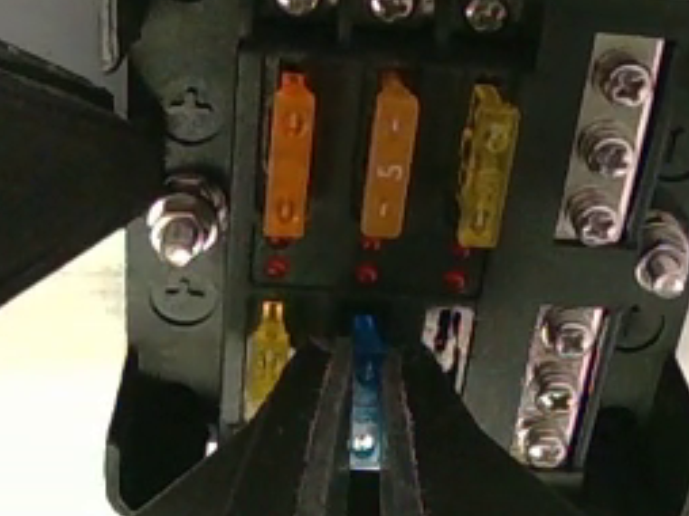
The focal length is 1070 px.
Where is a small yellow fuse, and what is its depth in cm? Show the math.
Location: (495, 120)
Edge pixels: (469, 247), (498, 95)
Apparent size = √((498 - 469)² + (247 - 95)²) = 155 px
Physical size ≈ 2.0 cm
Distance = focal length × physical size / apparent size = 1070 × 2.0 / 155 = 13.8 cm
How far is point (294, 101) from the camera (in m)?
0.132
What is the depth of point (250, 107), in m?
0.138
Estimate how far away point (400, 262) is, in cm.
14.9
